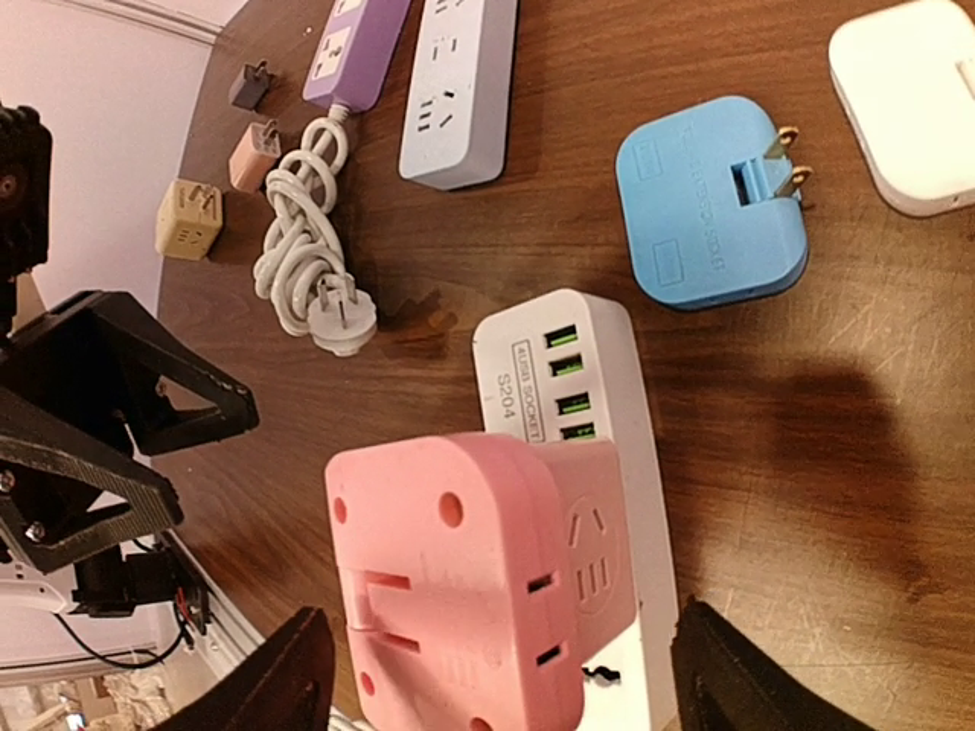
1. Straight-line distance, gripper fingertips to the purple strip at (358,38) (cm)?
31.5
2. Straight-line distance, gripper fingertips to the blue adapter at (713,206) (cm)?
13.2
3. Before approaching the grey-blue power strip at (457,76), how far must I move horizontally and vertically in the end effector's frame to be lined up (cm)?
left 1.9; up 12.0
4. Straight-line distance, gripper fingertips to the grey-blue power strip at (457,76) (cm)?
21.3
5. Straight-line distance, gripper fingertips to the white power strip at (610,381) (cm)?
8.7
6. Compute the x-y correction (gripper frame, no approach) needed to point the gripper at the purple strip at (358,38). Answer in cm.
left 8.5; up 16.1
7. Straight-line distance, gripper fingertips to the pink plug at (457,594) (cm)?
2.1
